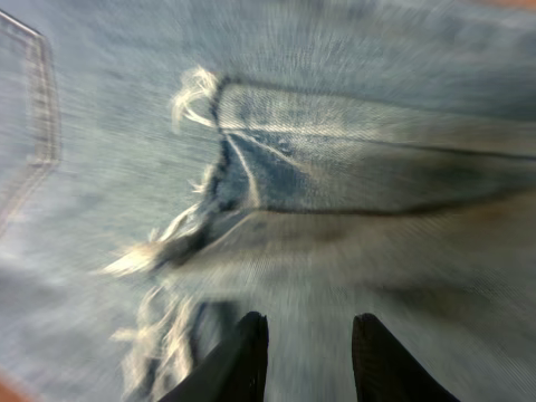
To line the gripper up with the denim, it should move 0.04 meters to the right and 0.04 meters up.
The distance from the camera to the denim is 0.12 meters.
